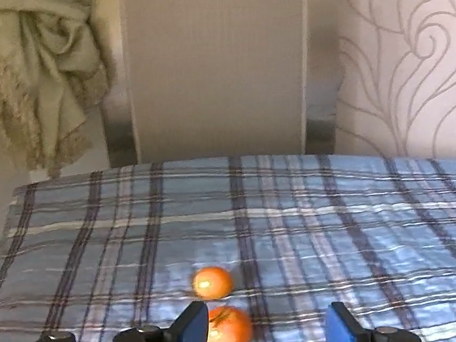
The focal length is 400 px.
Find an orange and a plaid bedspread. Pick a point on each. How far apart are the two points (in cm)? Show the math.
Orange: pixel (213, 282), depth ≈ 34.7 cm
Plaid bedspread: pixel (98, 255), depth ≈ 41.0 cm
Gap in the image plane ≈ 14.0 cm
Depth gap = 41.0 − 34.7 = 6.3 cm
Total distance = √(gap in the image plane² + depth gap²) = √(14.0² + 6.3²) = 15.4 cm
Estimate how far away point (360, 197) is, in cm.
52.3
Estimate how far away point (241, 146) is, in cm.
66.5
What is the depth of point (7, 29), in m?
0.38
